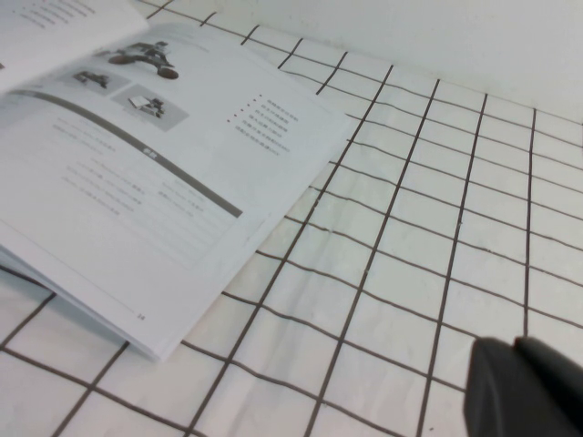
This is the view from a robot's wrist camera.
the depth at the book near (138,182) in centimeters? A rough figure will do. Spell it out.
Thirty-three centimetres
Which is nearer to us in this shot, the spot at pixel (393,28) or the spot at pixel (127,118)?
The spot at pixel (127,118)
Which is closer to the camera if you compare the spot at pixel (274,43) and the spot at pixel (530,229)?
The spot at pixel (530,229)
The spot at pixel (112,379) further away than the spot at pixel (61,44)? Reply YES or NO.
NO
